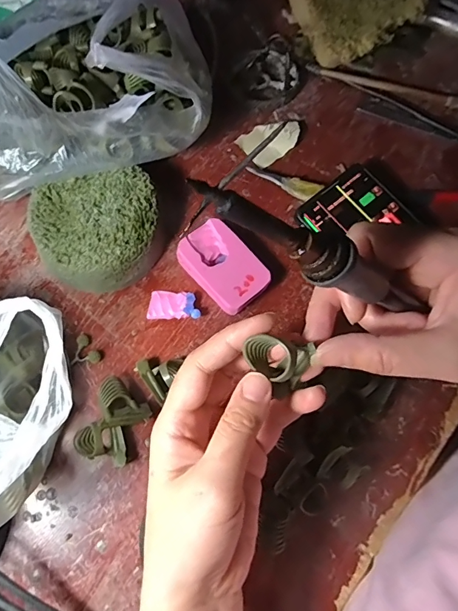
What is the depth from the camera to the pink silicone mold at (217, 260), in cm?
32.5
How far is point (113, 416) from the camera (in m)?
0.278
